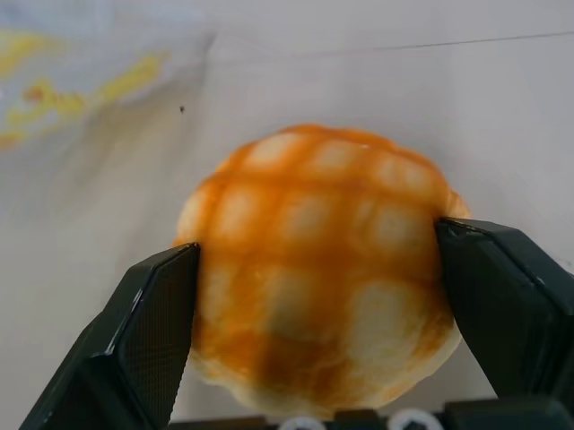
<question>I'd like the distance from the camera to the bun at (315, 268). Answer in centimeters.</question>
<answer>The depth is 7.9 centimeters.</answer>
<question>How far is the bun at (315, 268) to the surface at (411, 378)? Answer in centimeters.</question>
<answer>Roughly 3.7 centimeters in a straight line.</answer>
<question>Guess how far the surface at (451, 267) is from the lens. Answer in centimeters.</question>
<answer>Estimated at 8.3 centimeters.</answer>
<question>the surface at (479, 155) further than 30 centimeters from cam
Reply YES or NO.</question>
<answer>NO</answer>
